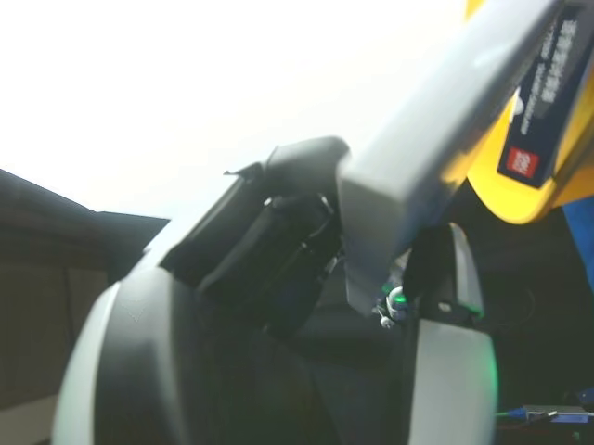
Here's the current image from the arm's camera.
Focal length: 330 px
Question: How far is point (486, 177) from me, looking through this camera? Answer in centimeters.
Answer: approximately 33.3 cm

